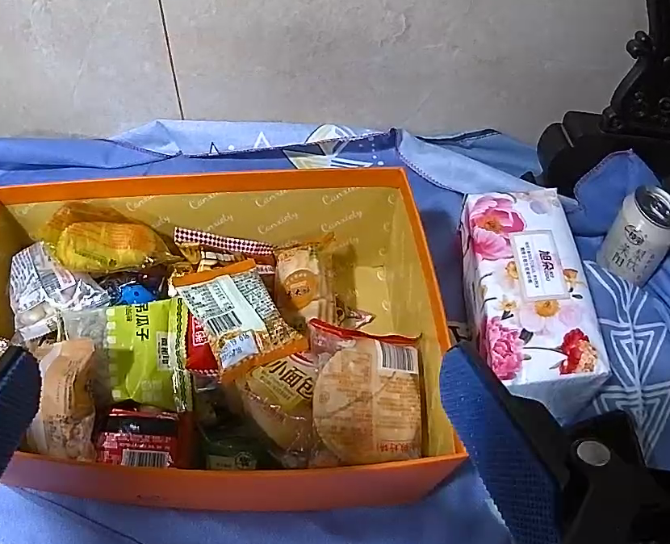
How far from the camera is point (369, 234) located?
16.42 inches

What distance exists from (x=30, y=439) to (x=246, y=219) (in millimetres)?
235

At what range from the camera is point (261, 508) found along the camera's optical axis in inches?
11.98

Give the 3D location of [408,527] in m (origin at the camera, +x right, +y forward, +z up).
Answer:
(0.058, 0.316, -0.179)

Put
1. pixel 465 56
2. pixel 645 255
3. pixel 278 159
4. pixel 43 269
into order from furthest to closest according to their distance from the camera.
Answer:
pixel 278 159 > pixel 465 56 > pixel 645 255 > pixel 43 269

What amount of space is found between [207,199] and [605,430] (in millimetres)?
376

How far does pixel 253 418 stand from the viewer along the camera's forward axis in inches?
11.93

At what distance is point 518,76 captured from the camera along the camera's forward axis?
0.47m

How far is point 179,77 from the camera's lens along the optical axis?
1.556 feet

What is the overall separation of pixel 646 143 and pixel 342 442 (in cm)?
39.1

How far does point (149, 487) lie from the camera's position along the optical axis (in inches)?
9.95

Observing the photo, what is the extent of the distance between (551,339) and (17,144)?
56.3cm

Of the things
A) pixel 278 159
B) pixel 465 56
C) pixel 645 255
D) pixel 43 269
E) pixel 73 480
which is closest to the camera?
pixel 73 480

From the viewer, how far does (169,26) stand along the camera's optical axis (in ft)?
1.40

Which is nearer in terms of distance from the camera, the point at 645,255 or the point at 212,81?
the point at 645,255

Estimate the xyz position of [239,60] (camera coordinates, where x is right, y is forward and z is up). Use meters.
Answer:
(-0.092, 0.461, 0.211)

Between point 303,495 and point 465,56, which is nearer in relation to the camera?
point 303,495

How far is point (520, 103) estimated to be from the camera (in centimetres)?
49.2

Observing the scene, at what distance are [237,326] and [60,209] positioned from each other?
175 millimetres

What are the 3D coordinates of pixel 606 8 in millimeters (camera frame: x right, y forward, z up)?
(287, 394, 244)

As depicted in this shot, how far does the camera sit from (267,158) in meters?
0.52

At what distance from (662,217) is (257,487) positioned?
404 millimetres
